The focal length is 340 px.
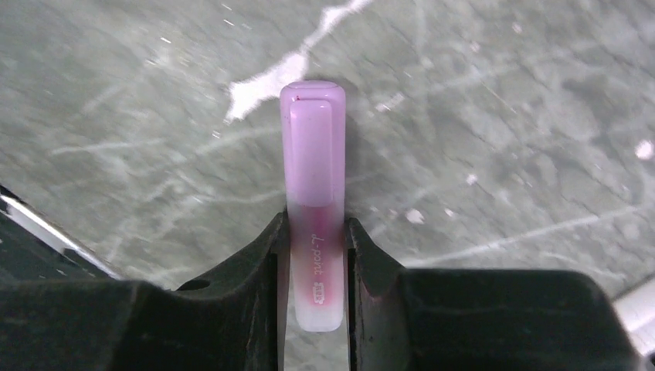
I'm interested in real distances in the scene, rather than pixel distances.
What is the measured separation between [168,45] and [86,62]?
0.033 meters

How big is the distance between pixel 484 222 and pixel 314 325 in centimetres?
9.2

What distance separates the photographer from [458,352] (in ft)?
0.097

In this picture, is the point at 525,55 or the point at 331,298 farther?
the point at 331,298

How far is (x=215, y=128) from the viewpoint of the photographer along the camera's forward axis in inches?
5.32

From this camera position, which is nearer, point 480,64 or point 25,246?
point 480,64

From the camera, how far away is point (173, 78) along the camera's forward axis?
0.127m

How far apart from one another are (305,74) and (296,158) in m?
0.032

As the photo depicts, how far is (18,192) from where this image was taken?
0.495ft

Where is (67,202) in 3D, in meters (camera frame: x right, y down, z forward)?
(-0.122, 0.008, 0.152)

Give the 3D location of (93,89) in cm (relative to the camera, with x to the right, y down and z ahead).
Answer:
(-9.4, -3.7, 13.0)

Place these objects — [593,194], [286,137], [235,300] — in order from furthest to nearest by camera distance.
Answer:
1. [593,194]
2. [286,137]
3. [235,300]

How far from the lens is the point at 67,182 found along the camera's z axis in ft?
0.485

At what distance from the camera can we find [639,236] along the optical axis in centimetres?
15.1

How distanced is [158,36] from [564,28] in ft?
0.474

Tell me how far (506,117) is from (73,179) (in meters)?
0.185

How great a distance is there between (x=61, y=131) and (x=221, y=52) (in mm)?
78

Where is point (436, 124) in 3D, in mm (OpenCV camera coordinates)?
(41, -23, 132)

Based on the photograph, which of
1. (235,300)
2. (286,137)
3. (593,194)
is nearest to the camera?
(235,300)

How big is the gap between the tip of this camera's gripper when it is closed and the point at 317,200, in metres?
0.025

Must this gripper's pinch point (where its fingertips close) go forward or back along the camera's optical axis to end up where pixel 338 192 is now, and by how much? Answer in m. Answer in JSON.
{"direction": "back", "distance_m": 0.020}

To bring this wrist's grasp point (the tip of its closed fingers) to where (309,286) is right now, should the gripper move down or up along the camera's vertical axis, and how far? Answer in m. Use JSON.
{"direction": "down", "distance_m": 0.026}

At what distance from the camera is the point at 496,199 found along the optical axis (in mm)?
145

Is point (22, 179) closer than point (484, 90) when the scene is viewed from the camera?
No

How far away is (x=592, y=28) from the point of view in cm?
11.6

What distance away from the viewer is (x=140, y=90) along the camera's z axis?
130mm

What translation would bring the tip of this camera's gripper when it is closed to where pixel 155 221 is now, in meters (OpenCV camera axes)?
(-0.077, -0.001, 0.006)
